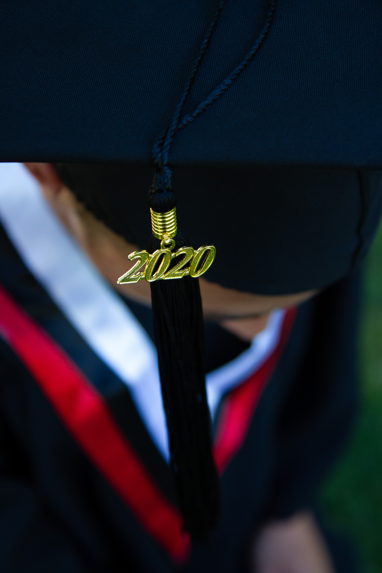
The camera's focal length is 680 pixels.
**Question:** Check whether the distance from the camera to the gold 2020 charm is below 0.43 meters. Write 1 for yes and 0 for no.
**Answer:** 1

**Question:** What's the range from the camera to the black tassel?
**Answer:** Looks like 0.267 meters.

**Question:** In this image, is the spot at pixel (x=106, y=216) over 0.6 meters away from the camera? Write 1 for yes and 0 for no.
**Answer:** 0

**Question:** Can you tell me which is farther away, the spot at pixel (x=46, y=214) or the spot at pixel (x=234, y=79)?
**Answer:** I think the spot at pixel (x=46, y=214).

